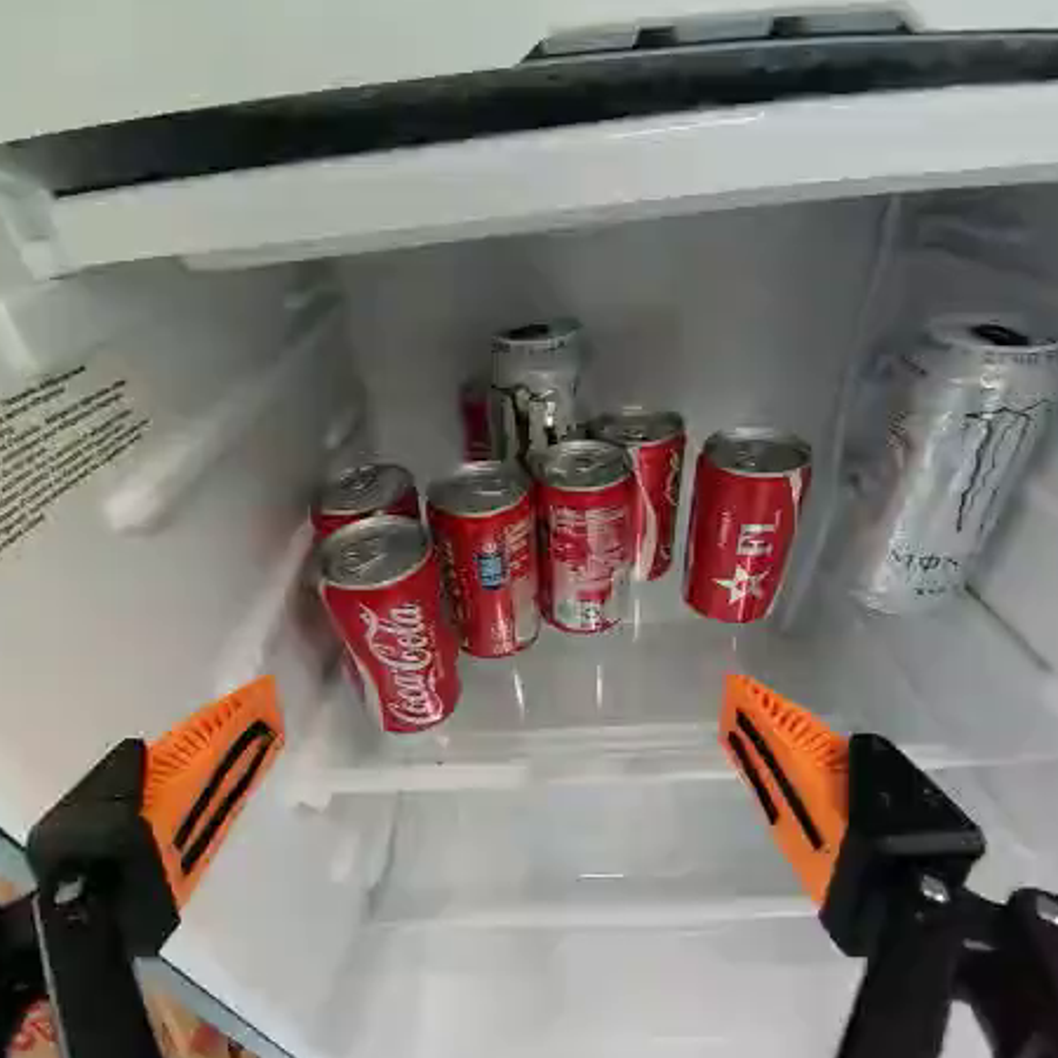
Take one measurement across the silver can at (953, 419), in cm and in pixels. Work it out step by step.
Physical size: about 15.8 cm
Edge pixels: (870, 607), (999, 317)
Size in pixels = sqrt((999 - 870)^2 + (607 - 317)^2) = 317 px
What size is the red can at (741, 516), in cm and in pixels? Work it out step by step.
Physical size: about 11.1 cm
Edge pixels: (716, 619), (764, 428)
Size in pixels = sqrt((764 - 716)^2 + (619 - 428)^2) = 197 px
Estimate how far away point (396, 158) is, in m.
0.13
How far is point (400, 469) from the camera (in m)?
0.31
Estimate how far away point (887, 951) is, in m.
0.09
